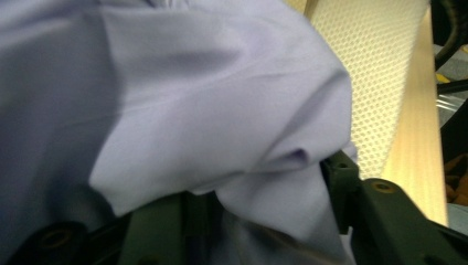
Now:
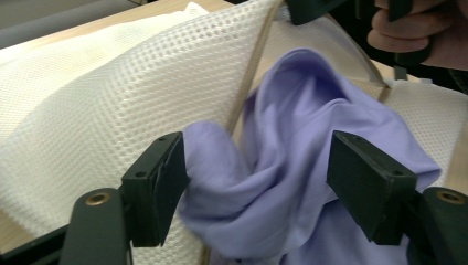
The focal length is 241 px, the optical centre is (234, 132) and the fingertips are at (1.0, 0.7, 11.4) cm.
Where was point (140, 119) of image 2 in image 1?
out of view
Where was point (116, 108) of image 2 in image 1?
out of view
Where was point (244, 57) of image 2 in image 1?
out of view
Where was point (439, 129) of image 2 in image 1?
[391, 35]
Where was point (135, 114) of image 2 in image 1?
out of view
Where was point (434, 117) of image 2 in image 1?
[383, 18]
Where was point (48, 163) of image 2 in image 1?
out of view
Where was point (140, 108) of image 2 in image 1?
out of view
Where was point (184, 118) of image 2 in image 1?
out of view
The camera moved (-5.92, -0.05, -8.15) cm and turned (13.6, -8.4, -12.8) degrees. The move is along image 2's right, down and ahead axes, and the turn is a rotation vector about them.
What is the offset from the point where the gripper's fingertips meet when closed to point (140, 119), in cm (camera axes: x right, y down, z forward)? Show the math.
In image 1: out of view, so can't triangulate
Estimated depth ≈ 13.7 cm
Right of the camera = (x − centre x) × depth ÷ focal length = (140 − 234) × 13.7 ÷ 241 = -5.3 cm
Down from the camera = (y − centre y) × depth ÷ focal length = (119 − 132) × 13.7 ÷ 241 = -0.7 cm
Offset = (right, down, depth) − fingertips = (-5.3, -0.7, 13.7) − (1.0, 0.7, 11.4) = (-6.3, -1.4, 2.3) cm
Would closing now pinch that exact spot? no
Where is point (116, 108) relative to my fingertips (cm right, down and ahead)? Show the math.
In image 1: out of view, so can't triangulate
Estimated depth ≈ 13.7 cm
Right of the camera = (x − centre x) × depth ÷ focal length = (116 − 234) × 13.7 ÷ 241 = -6.7 cm
Down from the camera = (y − centre y) × depth ÷ focal length = (108 − 132) × 13.7 ÷ 241 = -1.4 cm
Offset = (right, down, depth) − fingertips = (-6.7, -1.4, 13.7) − (1.0, 0.7, 11.4) = (-7.7, -2.1, 2.3) cm
Would closing now pinch that exact spot? no
